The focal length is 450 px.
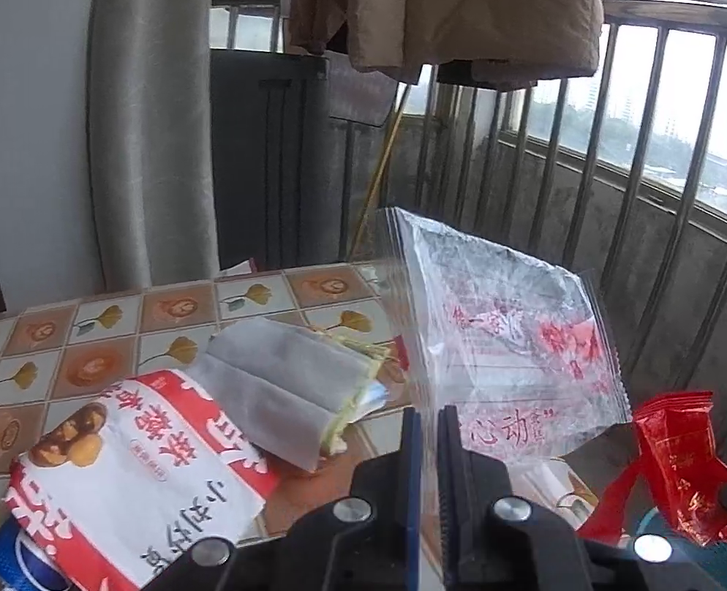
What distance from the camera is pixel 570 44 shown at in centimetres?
61.6

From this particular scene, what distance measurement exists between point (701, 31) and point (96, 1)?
44.56 inches

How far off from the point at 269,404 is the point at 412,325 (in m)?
0.20

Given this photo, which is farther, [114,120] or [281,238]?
[281,238]

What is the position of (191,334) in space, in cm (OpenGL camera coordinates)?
(-18.7, -4.0, -46.0)

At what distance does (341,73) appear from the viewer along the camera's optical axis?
119.1 cm

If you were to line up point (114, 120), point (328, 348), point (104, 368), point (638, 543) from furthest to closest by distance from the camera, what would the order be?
point (114, 120), point (104, 368), point (328, 348), point (638, 543)

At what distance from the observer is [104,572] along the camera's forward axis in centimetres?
18.1

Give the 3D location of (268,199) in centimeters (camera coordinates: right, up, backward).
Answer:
(-21.4, 21.3, -96.8)

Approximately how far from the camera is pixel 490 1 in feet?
2.18

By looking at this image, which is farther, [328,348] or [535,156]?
[535,156]

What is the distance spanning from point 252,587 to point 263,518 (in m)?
0.24

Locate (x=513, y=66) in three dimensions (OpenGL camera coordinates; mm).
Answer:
(298, 484, -816)

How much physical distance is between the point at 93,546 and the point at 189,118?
0.78 metres

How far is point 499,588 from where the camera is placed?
0.06 metres

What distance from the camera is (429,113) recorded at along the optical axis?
155.9 cm

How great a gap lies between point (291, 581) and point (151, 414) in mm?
243

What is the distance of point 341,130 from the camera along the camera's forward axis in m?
1.48

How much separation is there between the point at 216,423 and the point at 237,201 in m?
0.73

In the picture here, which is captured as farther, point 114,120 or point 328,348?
point 114,120

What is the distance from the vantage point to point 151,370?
40.3cm

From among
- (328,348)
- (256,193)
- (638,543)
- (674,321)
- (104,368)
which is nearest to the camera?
(638,543)

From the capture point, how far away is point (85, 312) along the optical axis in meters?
0.49
